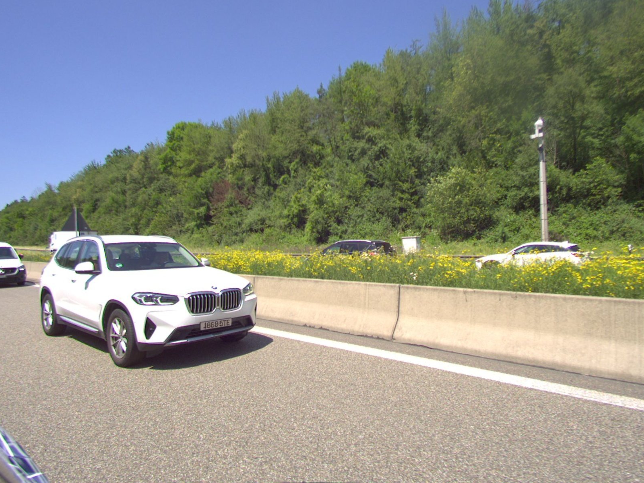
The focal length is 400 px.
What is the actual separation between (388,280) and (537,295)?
2362 millimetres

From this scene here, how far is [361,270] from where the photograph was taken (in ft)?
22.8

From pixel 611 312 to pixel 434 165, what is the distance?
36610 mm

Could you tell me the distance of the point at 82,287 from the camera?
578cm

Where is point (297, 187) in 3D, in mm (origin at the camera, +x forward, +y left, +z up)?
(52786, 3242, 6932)

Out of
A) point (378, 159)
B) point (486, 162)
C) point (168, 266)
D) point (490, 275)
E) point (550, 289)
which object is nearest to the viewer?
point (550, 289)

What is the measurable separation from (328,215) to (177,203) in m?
40.1

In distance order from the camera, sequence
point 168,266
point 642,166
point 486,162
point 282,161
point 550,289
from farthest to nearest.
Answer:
1. point 282,161
2. point 486,162
3. point 642,166
4. point 168,266
5. point 550,289

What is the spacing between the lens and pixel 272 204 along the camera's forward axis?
58.4 meters

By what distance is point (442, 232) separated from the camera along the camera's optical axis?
3383 cm

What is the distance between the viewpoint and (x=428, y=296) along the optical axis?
5.89 meters

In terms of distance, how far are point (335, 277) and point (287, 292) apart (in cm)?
103

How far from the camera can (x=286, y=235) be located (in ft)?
157

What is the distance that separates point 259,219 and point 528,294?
163 ft

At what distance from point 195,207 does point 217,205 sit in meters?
6.52

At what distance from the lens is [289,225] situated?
49.3 metres

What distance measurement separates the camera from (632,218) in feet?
86.9

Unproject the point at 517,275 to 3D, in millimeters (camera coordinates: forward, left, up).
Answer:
(5717, -2769, -465)

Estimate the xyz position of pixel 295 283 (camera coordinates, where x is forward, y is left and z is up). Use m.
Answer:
(7.65, 0.51, -0.77)

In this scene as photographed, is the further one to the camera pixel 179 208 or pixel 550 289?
pixel 179 208

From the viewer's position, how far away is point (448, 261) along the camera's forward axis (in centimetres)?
686

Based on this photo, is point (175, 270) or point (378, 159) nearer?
point (175, 270)

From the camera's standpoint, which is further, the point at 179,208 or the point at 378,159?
the point at 179,208
